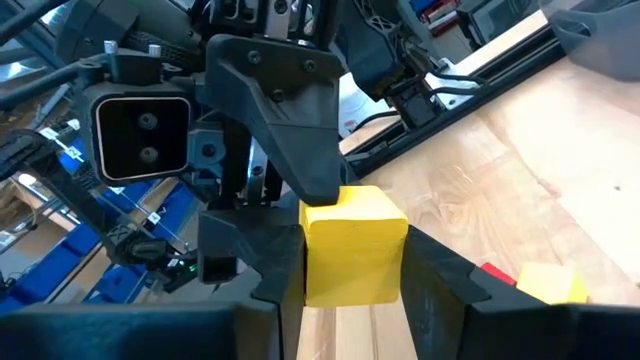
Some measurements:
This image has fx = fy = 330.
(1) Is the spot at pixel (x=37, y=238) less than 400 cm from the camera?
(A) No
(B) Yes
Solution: (B)
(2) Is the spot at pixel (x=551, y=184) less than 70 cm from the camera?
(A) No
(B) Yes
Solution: (B)
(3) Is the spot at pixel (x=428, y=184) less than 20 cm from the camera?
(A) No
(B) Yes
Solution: (A)
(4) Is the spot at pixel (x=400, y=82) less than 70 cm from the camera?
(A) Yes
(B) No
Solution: (A)
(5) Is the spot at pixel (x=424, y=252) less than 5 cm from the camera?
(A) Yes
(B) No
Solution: (B)
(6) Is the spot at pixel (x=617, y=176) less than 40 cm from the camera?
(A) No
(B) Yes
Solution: (B)
